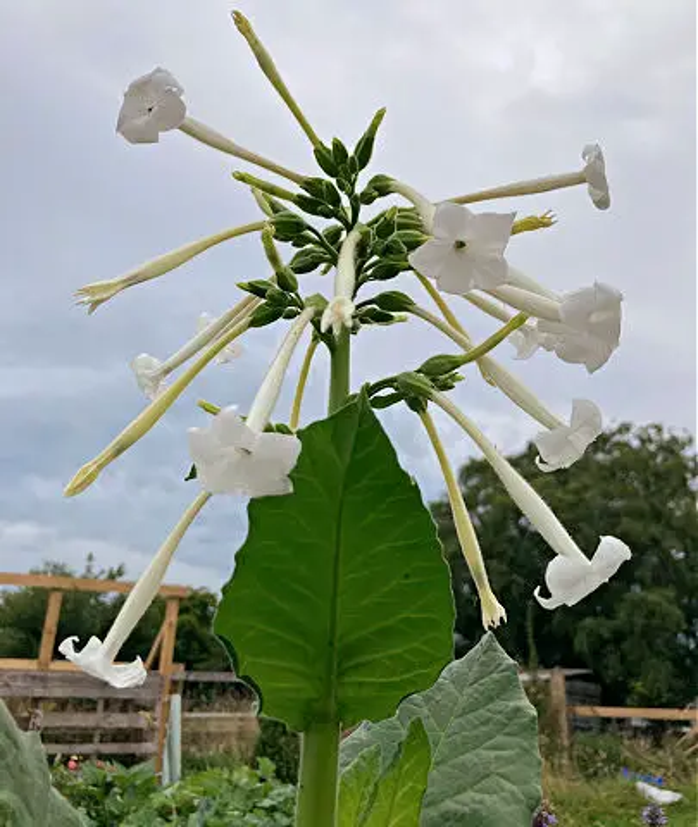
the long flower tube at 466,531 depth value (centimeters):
63.6
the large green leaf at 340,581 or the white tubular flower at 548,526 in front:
large green leaf
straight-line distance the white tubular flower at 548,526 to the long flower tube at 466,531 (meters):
0.040
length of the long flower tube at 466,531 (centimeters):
9.4
